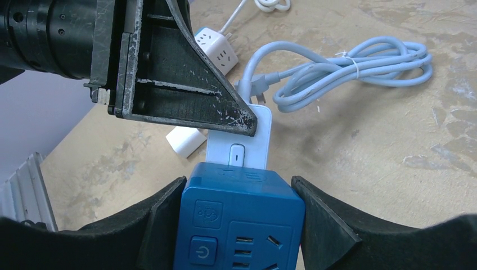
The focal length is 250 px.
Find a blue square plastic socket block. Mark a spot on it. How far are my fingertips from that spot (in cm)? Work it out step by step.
Where the fingertips would meet: at (239, 181), depth ~ 14.8 cm
Blue square plastic socket block: at (242, 216), depth ~ 11.1 cm
Ahead = object depth - fingertip depth = 11.1 - 14.8 = -3.7 cm
Right of the fingertips ~ 0.2 cm
Down from the fingertips ~ 0.9 cm
Distance = sqrt(ahead**2 + right**2 + down**2) = sqrt((-3.7)**2 + 0.2**2 + 0.9**2) = 3.8 cm
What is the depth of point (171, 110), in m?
0.155
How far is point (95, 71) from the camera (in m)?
0.139
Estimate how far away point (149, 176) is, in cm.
35.9
